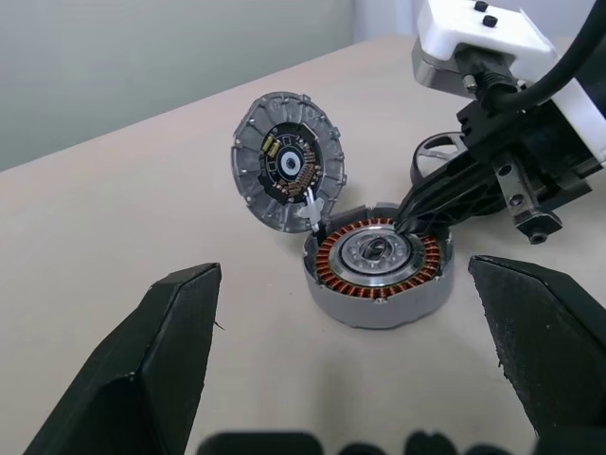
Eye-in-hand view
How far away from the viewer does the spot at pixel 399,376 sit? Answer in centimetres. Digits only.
16.8
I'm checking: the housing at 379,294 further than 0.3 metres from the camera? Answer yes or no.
No
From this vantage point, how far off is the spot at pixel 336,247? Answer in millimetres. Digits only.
212
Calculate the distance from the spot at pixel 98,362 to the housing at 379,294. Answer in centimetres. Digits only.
14.0
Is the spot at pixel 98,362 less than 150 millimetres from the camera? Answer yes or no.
Yes
